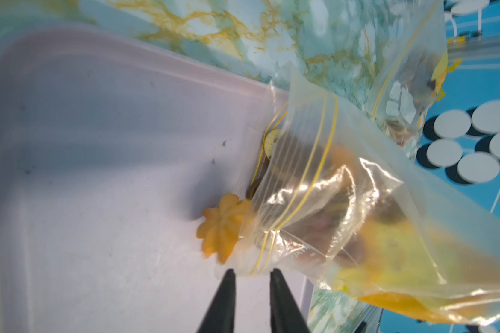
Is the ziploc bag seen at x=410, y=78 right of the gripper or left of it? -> My answer: right.
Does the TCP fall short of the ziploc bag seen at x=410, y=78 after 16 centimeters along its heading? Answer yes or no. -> Yes
